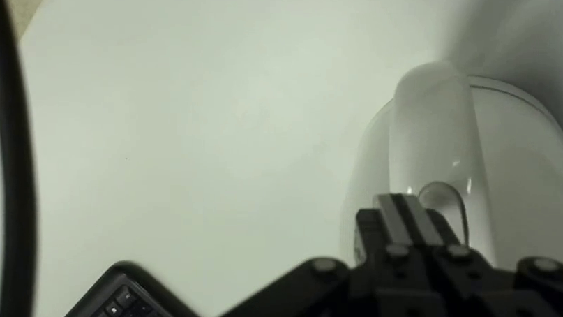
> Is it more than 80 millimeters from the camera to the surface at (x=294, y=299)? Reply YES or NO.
YES
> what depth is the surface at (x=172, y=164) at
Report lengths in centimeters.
48.8 centimeters
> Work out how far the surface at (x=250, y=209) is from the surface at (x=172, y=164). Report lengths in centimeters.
8.5 centimeters
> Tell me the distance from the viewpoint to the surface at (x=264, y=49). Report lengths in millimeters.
415 millimeters
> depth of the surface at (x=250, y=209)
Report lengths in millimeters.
484 millimeters
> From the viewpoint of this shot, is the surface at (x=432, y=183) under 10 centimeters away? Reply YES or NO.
NO
